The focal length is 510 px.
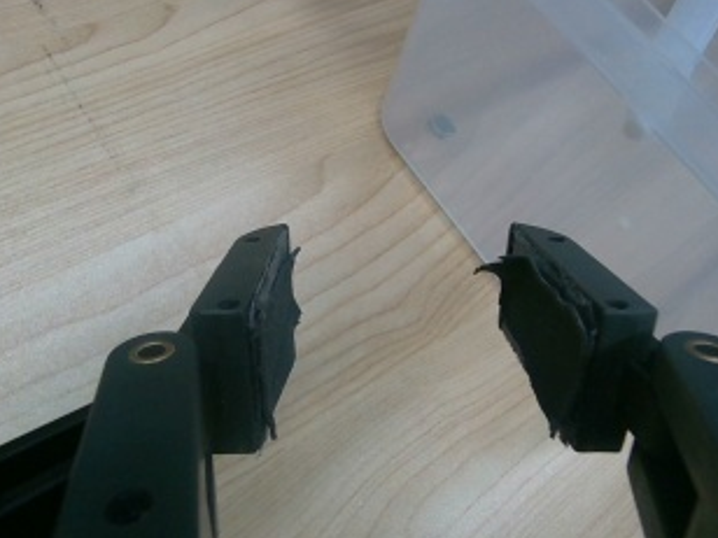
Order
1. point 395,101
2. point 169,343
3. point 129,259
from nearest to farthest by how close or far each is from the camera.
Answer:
1. point 169,343
2. point 129,259
3. point 395,101

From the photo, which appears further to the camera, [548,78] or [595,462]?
[595,462]

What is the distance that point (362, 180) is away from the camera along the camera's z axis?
20.5 cm

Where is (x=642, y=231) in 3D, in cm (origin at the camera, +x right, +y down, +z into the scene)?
(7.7, -1.0, 13.7)

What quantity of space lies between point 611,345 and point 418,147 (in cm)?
13.7

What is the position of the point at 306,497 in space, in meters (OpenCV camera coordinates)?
(-0.016, 0.069, 0.153)

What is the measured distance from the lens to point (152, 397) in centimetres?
6.4

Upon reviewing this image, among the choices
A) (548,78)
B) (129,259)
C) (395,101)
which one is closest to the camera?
(548,78)

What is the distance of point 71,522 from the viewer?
0.05m

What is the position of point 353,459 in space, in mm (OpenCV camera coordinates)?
(-2, 61, 160)

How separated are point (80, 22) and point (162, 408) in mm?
204

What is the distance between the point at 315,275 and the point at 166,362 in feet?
0.37

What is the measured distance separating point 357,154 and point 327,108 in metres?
0.03

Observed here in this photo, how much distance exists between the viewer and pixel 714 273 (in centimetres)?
12.6

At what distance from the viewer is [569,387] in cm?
8.3

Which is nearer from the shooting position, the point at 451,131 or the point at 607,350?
the point at 607,350

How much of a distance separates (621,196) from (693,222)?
0.02 meters

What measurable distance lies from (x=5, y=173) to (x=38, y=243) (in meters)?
0.03

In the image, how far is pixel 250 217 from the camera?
186mm

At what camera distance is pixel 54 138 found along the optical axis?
181mm

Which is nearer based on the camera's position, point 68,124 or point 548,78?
point 548,78

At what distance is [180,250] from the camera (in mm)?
175

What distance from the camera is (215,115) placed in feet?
0.66
